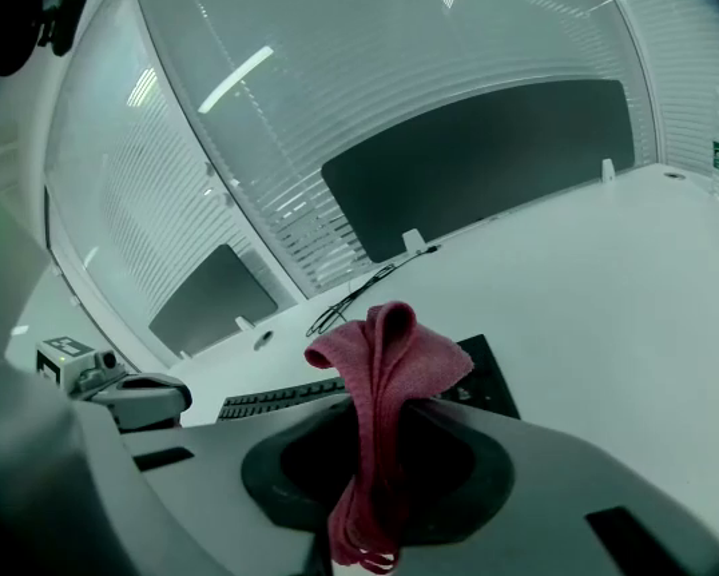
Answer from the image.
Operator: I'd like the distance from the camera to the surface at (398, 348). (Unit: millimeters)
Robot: ~98 mm
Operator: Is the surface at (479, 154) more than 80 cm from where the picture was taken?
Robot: No
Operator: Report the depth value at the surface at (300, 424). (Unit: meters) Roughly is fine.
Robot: ~0.07 m
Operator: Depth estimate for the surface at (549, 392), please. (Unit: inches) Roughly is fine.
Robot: ~4 in
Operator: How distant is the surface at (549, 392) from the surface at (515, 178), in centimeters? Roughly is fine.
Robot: ~41 cm
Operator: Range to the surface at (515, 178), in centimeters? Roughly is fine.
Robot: ~32 cm
